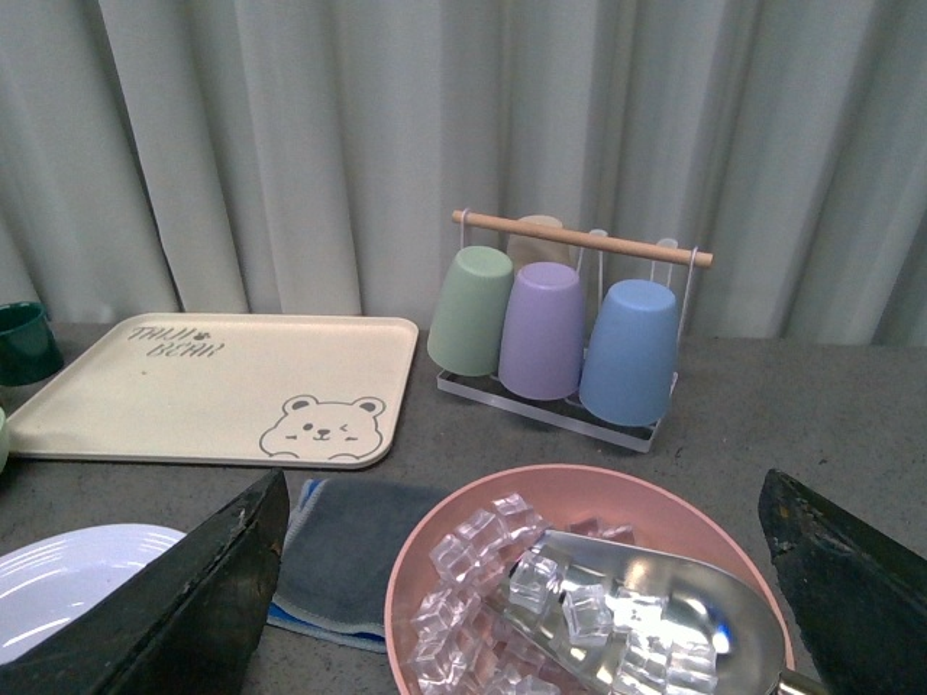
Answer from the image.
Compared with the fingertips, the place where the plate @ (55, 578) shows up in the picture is lower.
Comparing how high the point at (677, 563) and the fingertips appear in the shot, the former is lower.
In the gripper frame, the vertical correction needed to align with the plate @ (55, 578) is 25.9 centimeters down.
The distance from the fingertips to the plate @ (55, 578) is 43.0 centimeters.
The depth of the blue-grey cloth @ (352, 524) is 44.6 centimeters.
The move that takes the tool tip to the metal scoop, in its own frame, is 12.0 centimeters to the right, 19.0 centimeters down and 11.4 centimeters forward.
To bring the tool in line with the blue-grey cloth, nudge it left.
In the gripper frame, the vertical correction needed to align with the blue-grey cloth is 26.8 centimeters down.
